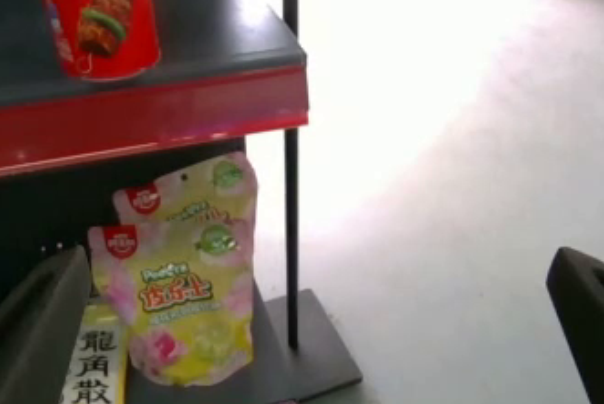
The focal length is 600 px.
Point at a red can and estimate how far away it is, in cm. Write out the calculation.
Position in the image: (99, 13)
Opposite edges: (55, 20), (153, 18)
Size in pixels = √((153 - 55)² + (20 - 18)²) = 98 px
Physical size ≈ 5.9 cm
Depth = focal length · physical size / size in pixels = 600 · 5.9 / 98 = 36.1 cm
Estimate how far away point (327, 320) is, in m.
1.399
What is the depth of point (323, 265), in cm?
161.5
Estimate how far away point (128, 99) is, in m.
0.376
